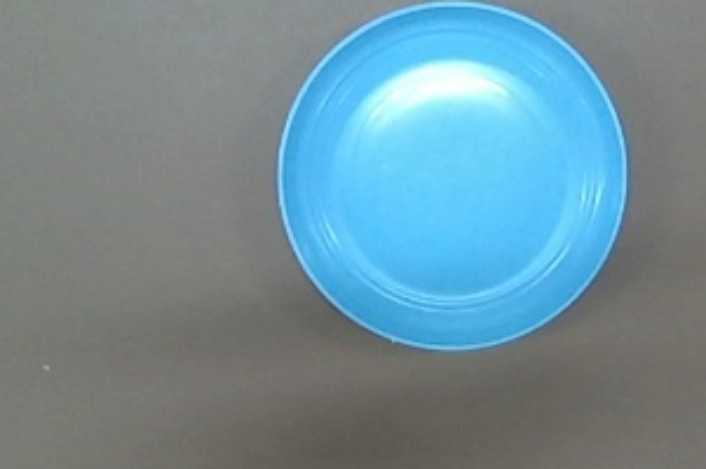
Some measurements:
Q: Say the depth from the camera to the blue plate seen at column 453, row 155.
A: 0.530 metres
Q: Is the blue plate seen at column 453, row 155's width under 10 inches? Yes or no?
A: yes
